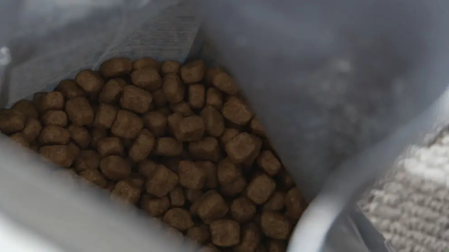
Q1. Between point (x=122, y=107) and point (x=284, y=91), which is nearer the lens?
A) point (x=122, y=107) B) point (x=284, y=91)
A1. B) point (x=284, y=91)

Q2. What distance is there between the brown kibble piece at (x=60, y=154) and point (x=437, y=167)?
A) 70 mm B) 129 mm
A2. B) 129 mm

Q3. How far from point (x=284, y=91) is point (x=122, y=107)?
A) 203 mm B) 98 mm
A3. B) 98 mm

Q4. I'd like the distance from the camera to the brown kibble piece at (x=60, y=154).
A) 760 mm B) 350 mm C) 1650 mm
A4. B) 350 mm

Q5. Depth of point (x=75, y=105) from the viewer?
A) 147 mm B) 568 mm C) 230 mm D) 362 mm
A5. D) 362 mm

